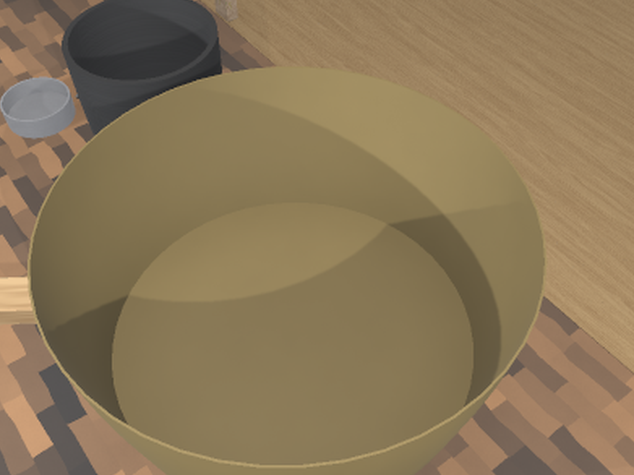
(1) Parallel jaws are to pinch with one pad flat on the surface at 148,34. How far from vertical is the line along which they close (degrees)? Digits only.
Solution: 89
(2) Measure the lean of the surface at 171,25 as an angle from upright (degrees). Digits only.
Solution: 1
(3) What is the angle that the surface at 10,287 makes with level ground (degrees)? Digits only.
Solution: 0
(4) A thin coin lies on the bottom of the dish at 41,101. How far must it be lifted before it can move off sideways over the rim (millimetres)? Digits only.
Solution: 12
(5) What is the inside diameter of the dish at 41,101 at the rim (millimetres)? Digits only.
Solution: 47
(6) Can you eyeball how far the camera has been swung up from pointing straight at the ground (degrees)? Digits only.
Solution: 40
